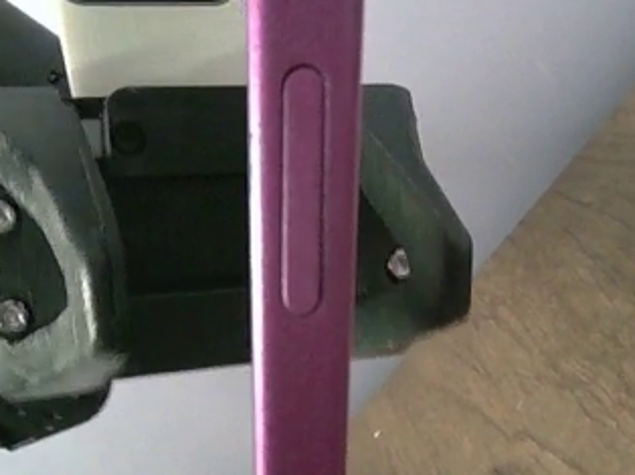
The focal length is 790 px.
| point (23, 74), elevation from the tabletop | 37.1 centimeters |
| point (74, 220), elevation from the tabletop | 34.4 centimeters |
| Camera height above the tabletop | 35.1 centimeters |
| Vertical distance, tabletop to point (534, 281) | 0.0 centimeters |
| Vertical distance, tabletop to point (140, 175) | 33.4 centimeters |
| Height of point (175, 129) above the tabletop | 33.2 centimeters |
